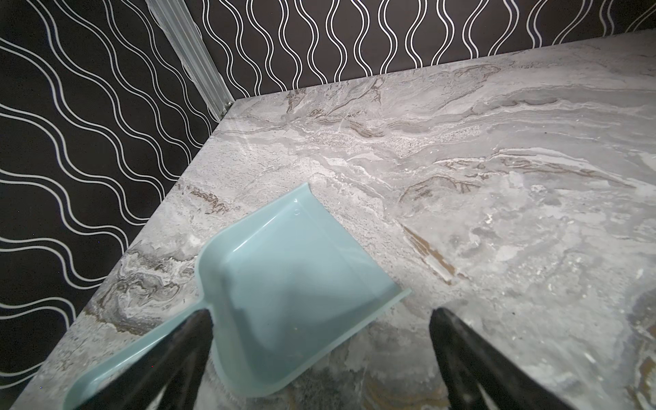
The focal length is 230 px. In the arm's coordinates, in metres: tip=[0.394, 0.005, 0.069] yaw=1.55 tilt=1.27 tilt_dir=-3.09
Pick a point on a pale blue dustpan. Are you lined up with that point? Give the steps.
Pale blue dustpan: at (291, 269)
Where the gripper would land if lowered vertically: (342, 361)
Gap right in the image ~ -0.037 m
Gap up in the image ~ 0.059 m
Image right, in the arm's axes = (cos(yaw), sin(yaw)) = (cos(1.55), sin(1.55)) = (0.021, 1.000)
Image up, in the arm's axes = (-sin(yaw), cos(yaw)) = (-1.000, 0.021)
Move = gap right * image right + gap up * image up = -0.037 * (0.021, 1.000) + 0.059 * (-1.000, 0.021) = (-0.060, -0.036) m
New position = tip + move = (0.394, 0.005) + (-0.060, -0.036) = (0.334, -0.031) m
Length of the move = sqrt((-0.060)**2 + (-0.036)**2) = 0.070 m
Lined up (within 0.02 m)? 0.070 >= 0.02, so no
